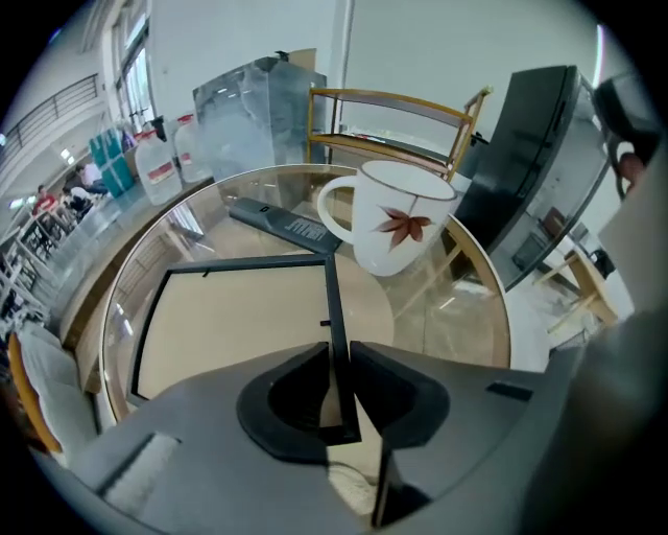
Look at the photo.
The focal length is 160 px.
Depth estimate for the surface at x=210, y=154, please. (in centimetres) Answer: 60.5
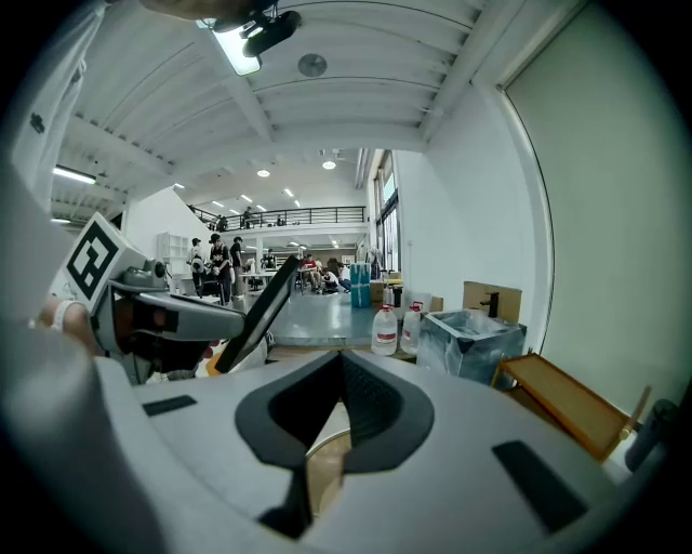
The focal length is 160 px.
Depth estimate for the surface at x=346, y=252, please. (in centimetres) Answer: 743.4
